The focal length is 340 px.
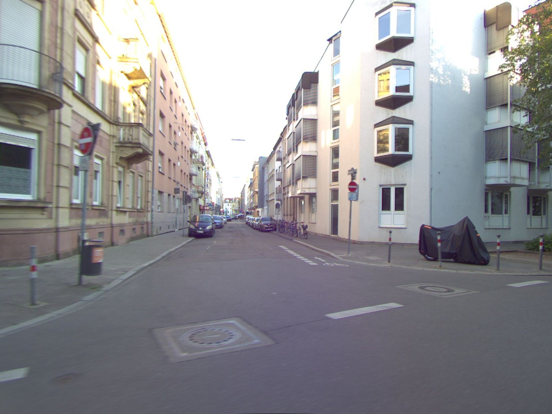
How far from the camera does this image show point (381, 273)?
858 cm

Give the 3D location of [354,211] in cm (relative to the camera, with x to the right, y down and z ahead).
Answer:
(426, 22, 1853)

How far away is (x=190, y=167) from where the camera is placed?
139 feet

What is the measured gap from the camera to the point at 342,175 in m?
20.7

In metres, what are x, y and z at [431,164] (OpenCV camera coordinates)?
(7.72, -2.02, 16.88)

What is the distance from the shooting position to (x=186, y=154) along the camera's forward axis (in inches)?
1540

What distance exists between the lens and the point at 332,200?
933 inches

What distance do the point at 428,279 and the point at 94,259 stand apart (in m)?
7.47

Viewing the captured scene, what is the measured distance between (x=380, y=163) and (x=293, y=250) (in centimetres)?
690

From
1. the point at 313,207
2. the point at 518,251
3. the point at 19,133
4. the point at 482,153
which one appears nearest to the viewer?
the point at 19,133

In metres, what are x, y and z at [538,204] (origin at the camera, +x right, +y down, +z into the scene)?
(17.45, -0.15, 22.47)

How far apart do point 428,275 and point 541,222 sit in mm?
19937

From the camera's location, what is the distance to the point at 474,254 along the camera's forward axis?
11015mm

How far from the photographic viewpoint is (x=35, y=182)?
9.49m

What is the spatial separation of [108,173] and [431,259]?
1317 centimetres

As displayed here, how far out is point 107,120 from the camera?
14492 mm

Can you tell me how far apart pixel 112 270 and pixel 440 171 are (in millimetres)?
15567

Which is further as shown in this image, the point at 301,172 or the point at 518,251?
the point at 301,172

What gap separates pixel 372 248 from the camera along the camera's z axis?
14.7 meters

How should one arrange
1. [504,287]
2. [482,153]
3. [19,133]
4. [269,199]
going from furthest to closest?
[269,199] > [482,153] > [19,133] > [504,287]

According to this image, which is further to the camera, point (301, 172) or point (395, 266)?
point (301, 172)

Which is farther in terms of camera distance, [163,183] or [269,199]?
[269,199]

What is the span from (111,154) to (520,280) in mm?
14987
